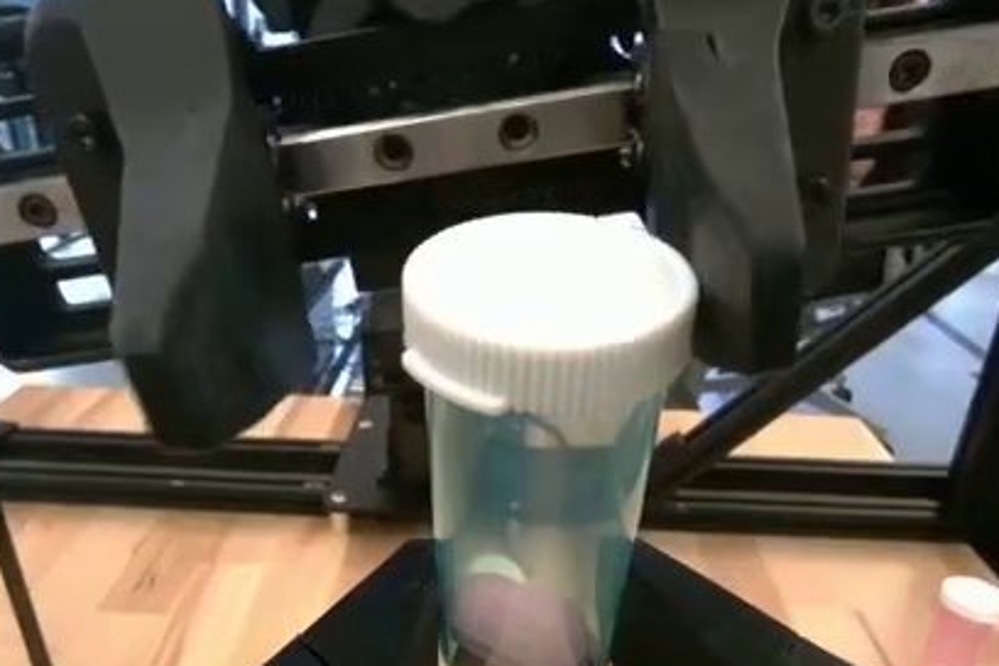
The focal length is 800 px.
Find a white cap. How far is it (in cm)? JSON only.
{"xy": [549, 295], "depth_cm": 7.0}
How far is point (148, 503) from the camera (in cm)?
54.6
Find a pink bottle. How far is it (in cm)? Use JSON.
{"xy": [973, 603], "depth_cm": 37.6}
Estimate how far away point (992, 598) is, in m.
0.38
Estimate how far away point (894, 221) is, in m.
0.14
